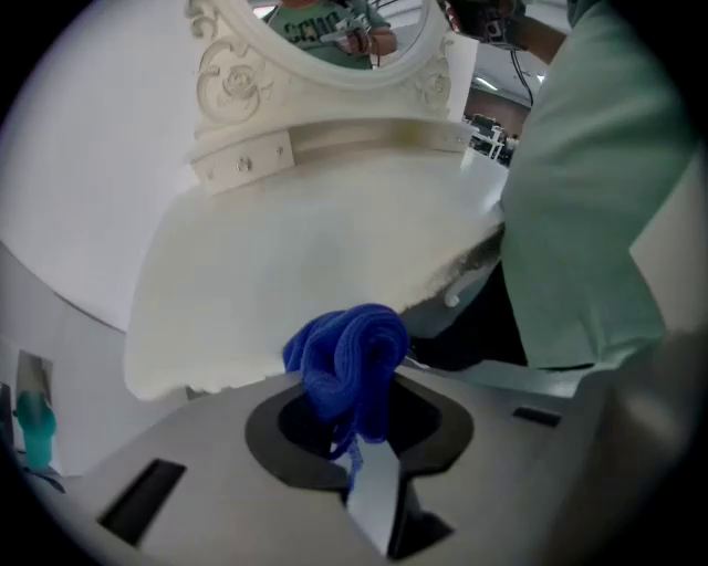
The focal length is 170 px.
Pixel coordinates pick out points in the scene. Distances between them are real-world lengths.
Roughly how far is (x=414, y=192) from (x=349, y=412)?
0.280 meters

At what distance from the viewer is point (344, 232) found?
191 millimetres

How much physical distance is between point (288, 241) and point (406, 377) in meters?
0.180

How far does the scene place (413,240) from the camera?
7.27 inches

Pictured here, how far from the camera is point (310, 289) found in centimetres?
15.9

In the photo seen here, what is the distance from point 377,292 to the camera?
15.6cm

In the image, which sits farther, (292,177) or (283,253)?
(292,177)

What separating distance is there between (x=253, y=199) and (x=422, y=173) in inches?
11.92

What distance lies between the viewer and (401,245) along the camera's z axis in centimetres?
18.1

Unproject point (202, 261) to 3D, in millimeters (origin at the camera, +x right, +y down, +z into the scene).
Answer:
(-199, -29, 176)

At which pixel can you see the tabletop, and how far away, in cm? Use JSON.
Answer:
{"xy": [310, 250], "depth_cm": 18.0}

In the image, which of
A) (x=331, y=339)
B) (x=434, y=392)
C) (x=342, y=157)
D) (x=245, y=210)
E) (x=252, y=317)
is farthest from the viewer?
(x=342, y=157)

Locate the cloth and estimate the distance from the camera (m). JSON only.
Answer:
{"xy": [346, 360], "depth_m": 0.077}

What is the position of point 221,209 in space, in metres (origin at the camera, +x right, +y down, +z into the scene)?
(-0.218, -0.123, 0.220)

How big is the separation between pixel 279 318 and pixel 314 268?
6.1 centimetres

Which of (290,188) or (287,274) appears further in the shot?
(290,188)

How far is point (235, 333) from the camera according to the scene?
138 millimetres

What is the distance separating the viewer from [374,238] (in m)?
0.186

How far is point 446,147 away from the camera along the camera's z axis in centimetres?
35.9
